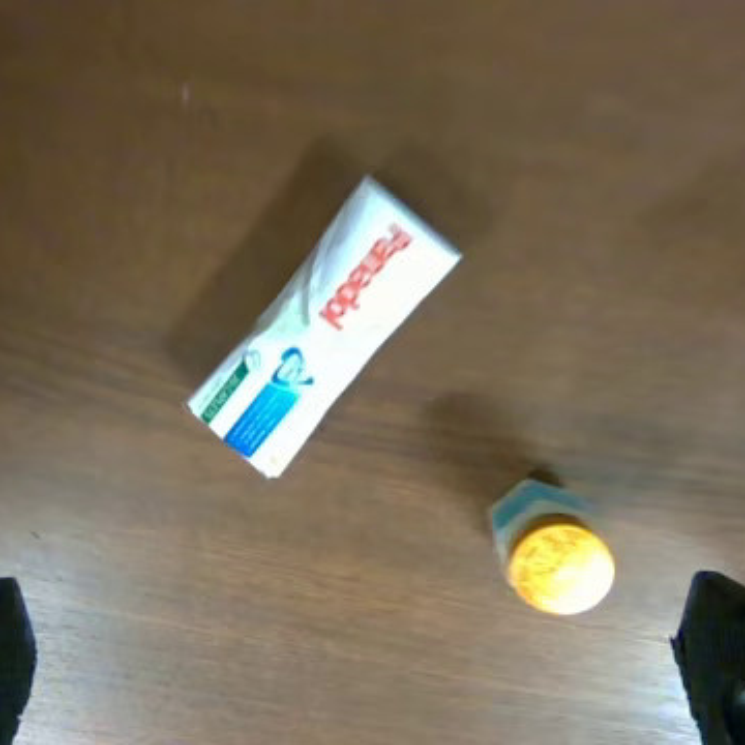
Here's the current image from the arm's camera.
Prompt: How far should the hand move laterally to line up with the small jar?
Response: Right: 3.0 inches

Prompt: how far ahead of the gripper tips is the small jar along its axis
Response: 5.3 inches

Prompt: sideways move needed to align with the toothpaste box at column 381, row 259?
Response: Right: 0.3 inches

